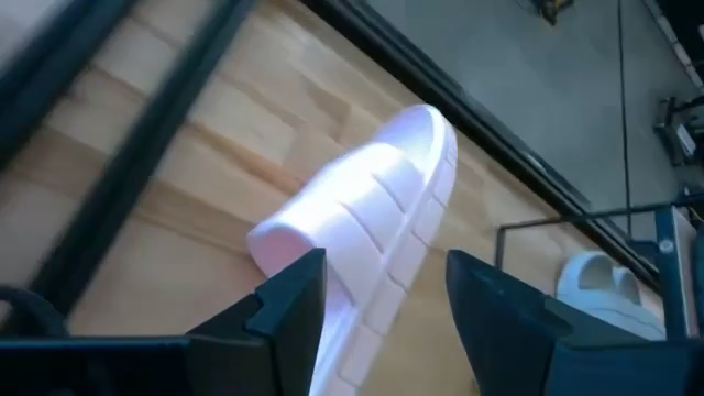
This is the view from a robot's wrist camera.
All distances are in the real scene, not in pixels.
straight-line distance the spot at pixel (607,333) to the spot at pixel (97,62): 10 inches
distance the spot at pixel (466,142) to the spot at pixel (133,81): 10 inches
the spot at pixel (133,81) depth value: 8 inches
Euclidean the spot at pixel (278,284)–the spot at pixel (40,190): 6 inches
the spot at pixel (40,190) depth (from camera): 7 inches
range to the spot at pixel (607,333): 2 inches
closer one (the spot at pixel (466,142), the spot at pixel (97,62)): the spot at pixel (97,62)
